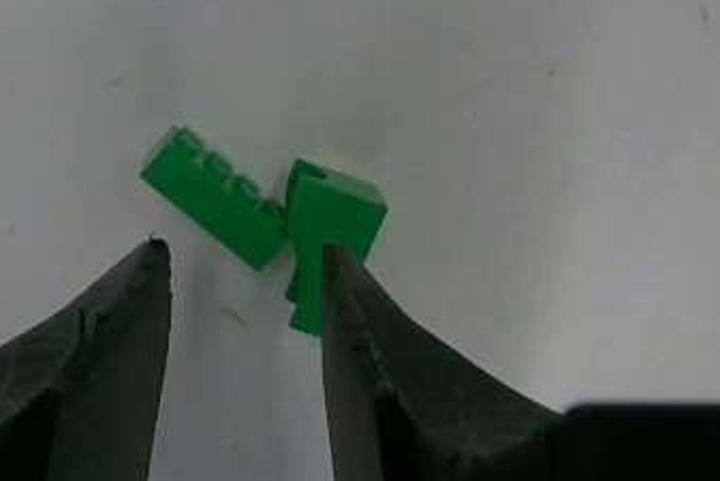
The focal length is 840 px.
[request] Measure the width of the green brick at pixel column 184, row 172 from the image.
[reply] 1.3 cm, roughly.
